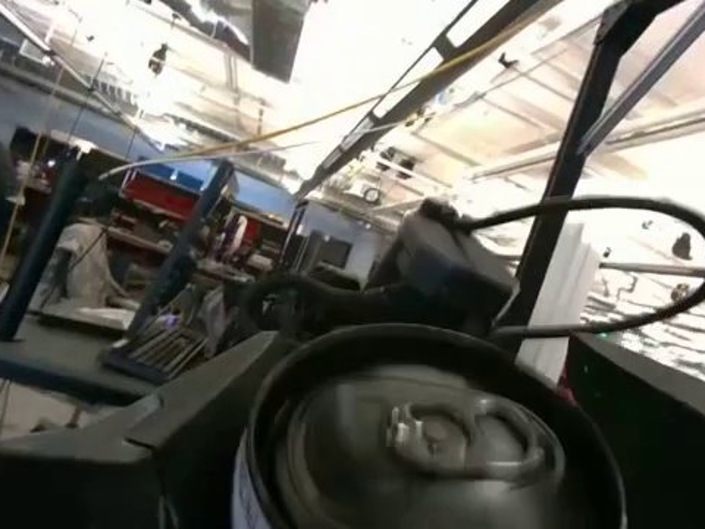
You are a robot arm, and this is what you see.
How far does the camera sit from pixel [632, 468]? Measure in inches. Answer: 3.2 in
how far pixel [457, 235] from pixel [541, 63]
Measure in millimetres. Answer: 3600 mm
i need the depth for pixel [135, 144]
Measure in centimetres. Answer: 511.2 cm
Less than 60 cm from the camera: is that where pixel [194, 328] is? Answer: nope
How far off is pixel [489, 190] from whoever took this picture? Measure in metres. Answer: 5.073 m
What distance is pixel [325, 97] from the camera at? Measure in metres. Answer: 4.611 m
